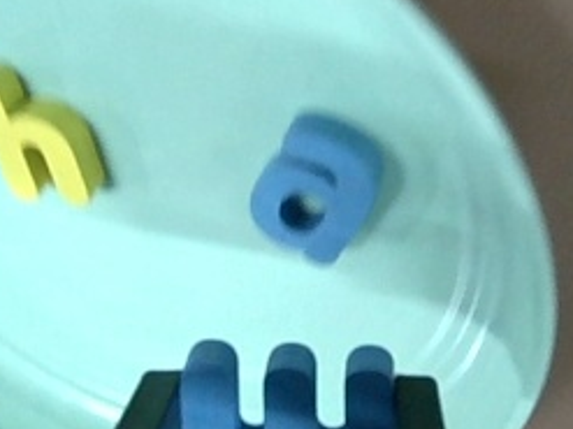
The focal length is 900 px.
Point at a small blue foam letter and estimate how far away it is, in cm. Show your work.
Location: (314, 200)
Edge pixels: (275, 160), (368, 216)
Size in the image = sqrt((368 - 275)^2 + (216 - 160)^2) = 109 px
Actual size: about 2.3 cm
Distance = focal length * actual size / size in the image = 900 * 2.3 / 109 = 19.0 cm
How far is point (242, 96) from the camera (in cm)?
19.0
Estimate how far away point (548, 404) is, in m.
0.223
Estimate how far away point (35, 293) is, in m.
0.250
